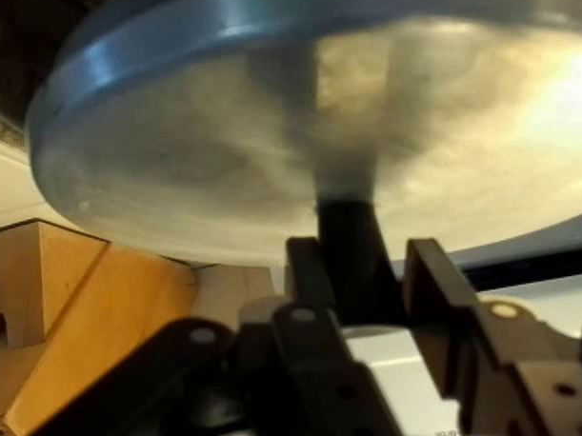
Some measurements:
Could you figure out which of the metal lid @ (483, 116) and the spot at pixel (219, 222) is farther away? Reply in plain English. The spot at pixel (219, 222), I'd say.
nearer the camera? the spot at pixel (50, 371) or the spot at pixel (176, 0)
Reply in plain English. the spot at pixel (176, 0)
how far away is the spot at pixel (392, 36) from the camera in this shot
No need to be exact. Reply in plain English. The depth is 112 mm.
How far from the camera would you say the spot at pixel (420, 188) is? No need to be exact. Reply in plain English. The spot at pixel (420, 188) sits about 171 mm away.
Tell me the distance between the camera and the spot at pixel (171, 3). No need to be exact. Reply in plain English. Around 118 mm.
What's the distance to the spot at pixel (25, 372) from the camera position? No need to be exact. Reply in plain English. Maybe 434 mm.
I'm wondering how far the metal lid @ (483, 116) is from the spot at pixel (171, 3). No need to be exact. Reply in plain English. Best guess: 65 mm.
